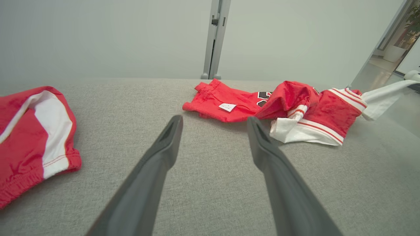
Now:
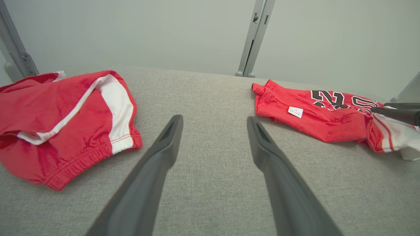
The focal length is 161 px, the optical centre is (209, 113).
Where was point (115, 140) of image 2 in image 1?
[48, 163]
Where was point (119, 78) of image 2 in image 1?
[57, 93]
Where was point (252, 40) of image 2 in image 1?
[213, 41]
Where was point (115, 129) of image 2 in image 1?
[49, 151]
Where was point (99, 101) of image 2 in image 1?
[33, 122]
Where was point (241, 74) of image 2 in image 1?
[206, 76]
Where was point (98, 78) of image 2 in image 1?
[31, 97]
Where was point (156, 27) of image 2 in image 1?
[111, 34]
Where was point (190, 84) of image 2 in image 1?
[144, 92]
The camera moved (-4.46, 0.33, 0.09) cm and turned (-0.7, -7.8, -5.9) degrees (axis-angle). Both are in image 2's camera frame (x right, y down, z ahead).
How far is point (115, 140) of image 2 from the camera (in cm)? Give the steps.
In image 1: (48, 163)
Lens distortion: too large to triangulate
Estimated depth ≈ 18.7 cm
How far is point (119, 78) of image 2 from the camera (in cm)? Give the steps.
In image 1: (57, 93)
Lens distortion: too large to triangulate
Estimated depth ≈ 26.7 cm
